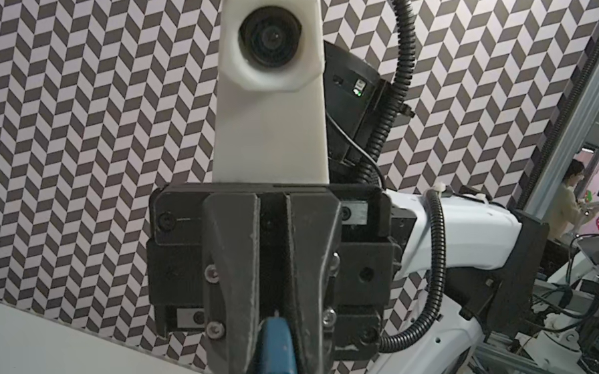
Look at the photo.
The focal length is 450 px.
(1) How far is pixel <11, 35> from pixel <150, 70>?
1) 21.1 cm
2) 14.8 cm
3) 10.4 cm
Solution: 1
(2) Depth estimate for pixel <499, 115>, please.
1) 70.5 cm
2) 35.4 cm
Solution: 1
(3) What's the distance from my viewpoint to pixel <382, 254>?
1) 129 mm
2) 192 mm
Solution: 2
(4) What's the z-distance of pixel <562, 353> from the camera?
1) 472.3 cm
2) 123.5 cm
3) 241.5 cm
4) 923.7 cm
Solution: 2
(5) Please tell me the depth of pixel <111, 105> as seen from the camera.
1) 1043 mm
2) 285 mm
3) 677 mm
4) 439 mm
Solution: 3
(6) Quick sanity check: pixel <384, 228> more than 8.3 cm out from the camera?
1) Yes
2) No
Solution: 1
